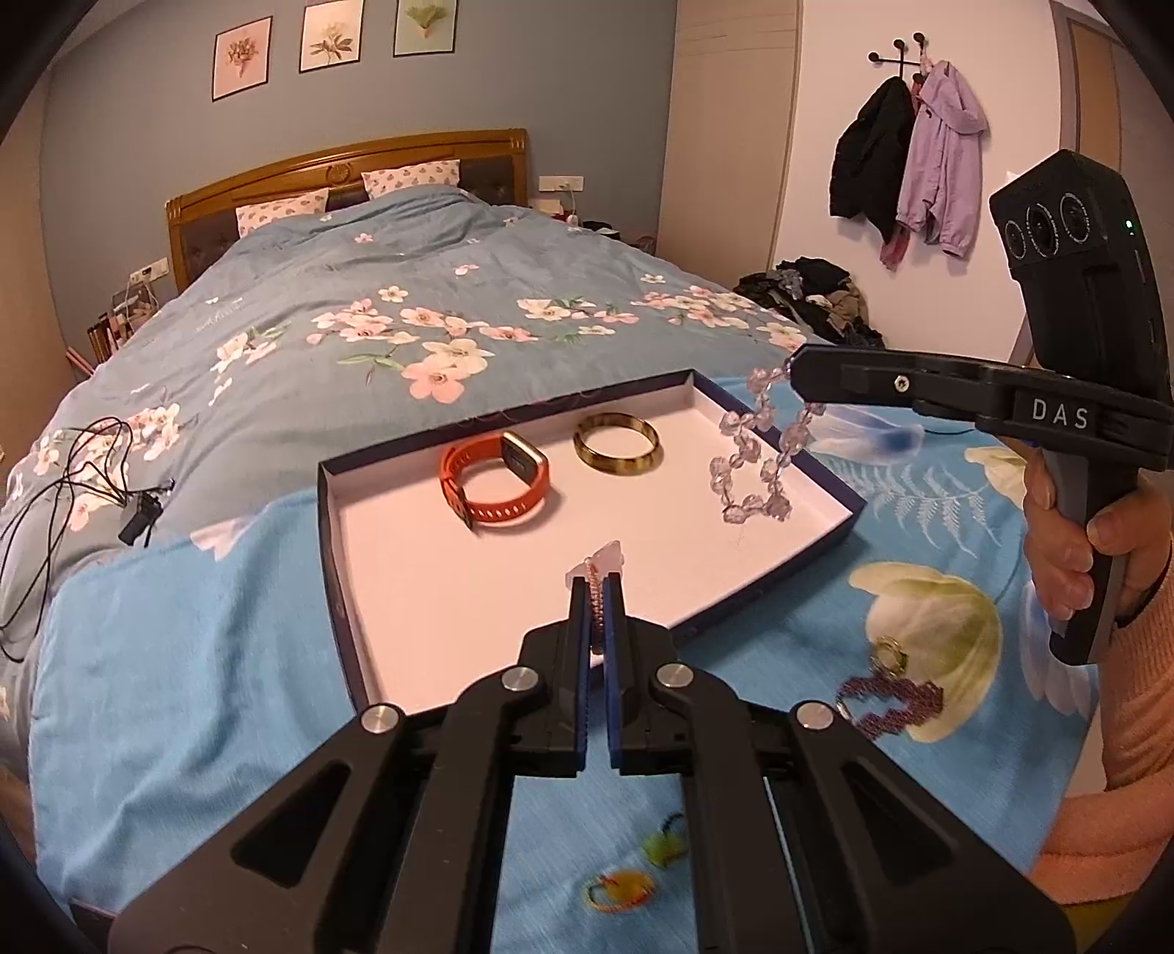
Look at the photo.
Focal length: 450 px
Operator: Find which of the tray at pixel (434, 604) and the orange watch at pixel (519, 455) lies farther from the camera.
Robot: orange watch
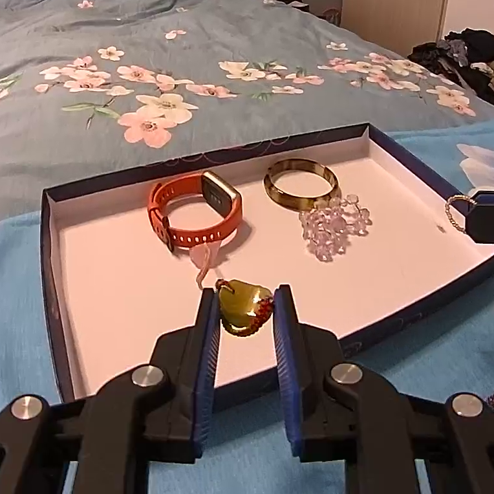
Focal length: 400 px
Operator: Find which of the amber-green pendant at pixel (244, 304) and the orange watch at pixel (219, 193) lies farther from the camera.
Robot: orange watch
